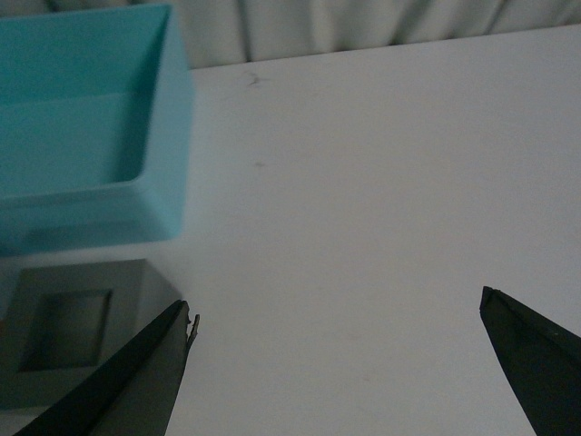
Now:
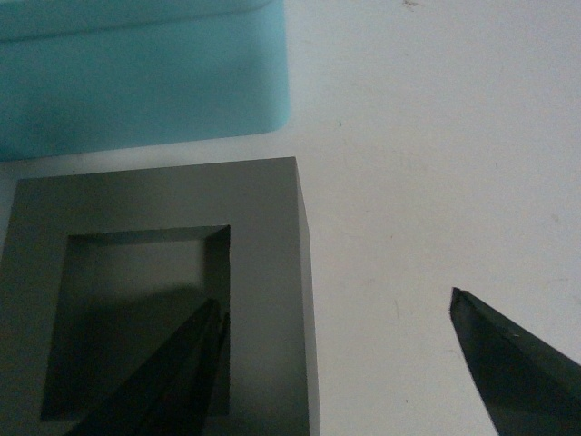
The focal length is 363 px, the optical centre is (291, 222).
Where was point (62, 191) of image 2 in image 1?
[41, 273]
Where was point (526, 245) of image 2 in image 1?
[304, 305]
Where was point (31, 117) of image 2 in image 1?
[29, 234]
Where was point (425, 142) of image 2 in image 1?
[257, 246]
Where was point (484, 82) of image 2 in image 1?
[295, 212]
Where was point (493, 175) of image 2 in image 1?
[291, 265]
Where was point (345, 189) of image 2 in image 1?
[208, 273]
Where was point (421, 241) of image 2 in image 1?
[246, 303]
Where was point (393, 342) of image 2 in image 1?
[222, 362]
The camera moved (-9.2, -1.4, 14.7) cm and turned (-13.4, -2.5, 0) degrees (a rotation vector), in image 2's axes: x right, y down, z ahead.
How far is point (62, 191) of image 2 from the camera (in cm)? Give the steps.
In image 1: (41, 273)
Lens distortion: small
Corrected for the turn = (41, 273) rotated by (13.4, 2.5, 0) degrees = (65, 187)
Shift in y = 187 − 191 = -4 px, too small to triangulate
Depth ≈ 11.4 cm
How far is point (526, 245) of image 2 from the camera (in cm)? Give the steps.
In image 1: (304, 305)
Lens distortion: small
Corrected for the turn = (304, 305) rotated by (13.4, 2.5, 0) degrees = (319, 219)
Shift in x = 319 − 526 = -207 px
Pixels from centre = 319 − 291 = 28 px
Depth = (focal length × move right − pixels from centre × move ahead) / shift = (363 × (-9.2) − 28 × 14.7) / (-207) = (-3339.6 − 411.6) / (-207) = -3751.2 / (-207) = 18.1 cm
